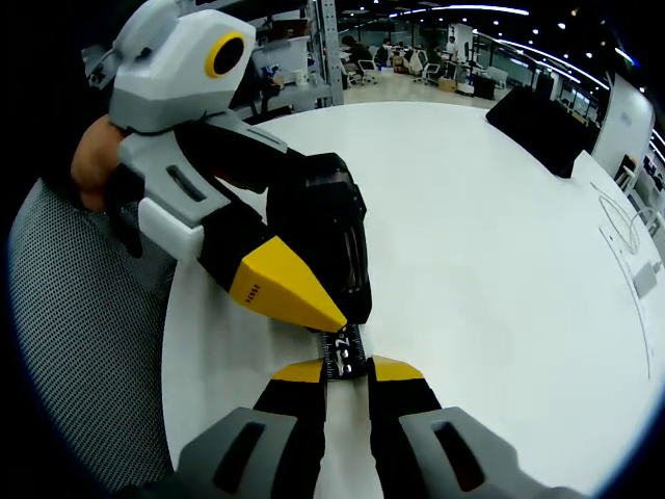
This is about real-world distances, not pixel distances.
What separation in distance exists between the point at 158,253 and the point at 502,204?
0.381 meters

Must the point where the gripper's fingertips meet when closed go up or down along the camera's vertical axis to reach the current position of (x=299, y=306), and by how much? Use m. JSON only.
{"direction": "up", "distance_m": 0.041}

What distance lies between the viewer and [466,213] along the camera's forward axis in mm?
183

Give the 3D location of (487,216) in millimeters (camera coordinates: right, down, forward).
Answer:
(143, -37, 179)

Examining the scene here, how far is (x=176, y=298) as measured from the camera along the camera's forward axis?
0.156 meters

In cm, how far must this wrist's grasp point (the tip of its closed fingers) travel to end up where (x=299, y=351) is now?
3.0

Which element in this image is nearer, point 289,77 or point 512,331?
point 512,331

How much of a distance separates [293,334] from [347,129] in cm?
30.6

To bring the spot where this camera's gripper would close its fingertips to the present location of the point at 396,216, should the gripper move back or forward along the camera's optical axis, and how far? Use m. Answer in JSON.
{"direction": "forward", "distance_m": 0.061}

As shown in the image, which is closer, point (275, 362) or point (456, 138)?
point (275, 362)

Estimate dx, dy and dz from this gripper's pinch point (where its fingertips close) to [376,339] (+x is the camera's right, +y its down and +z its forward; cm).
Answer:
(1.8, -1.0, 0.3)

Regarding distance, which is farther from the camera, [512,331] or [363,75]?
[363,75]

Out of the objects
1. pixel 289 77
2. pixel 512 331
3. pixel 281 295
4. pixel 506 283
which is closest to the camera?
pixel 281 295

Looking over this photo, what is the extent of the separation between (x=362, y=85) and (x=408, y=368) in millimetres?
4467

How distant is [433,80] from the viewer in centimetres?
324.7

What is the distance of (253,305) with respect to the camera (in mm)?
87

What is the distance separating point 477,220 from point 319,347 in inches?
6.84

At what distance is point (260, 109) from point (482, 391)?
1.026 metres

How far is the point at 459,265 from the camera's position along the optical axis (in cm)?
15.2

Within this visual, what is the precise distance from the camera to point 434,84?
3.303 meters

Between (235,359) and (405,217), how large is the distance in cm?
17.5

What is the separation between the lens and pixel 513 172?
225 mm

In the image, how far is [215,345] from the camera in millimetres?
131

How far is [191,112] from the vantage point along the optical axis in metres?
0.088

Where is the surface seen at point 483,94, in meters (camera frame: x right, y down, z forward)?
(2.994, -3.385, 2.949)

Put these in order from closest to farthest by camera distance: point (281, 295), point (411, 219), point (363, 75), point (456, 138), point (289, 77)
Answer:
point (281, 295), point (411, 219), point (456, 138), point (289, 77), point (363, 75)

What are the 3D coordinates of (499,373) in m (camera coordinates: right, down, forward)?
(0.104, 0.078, 0.101)
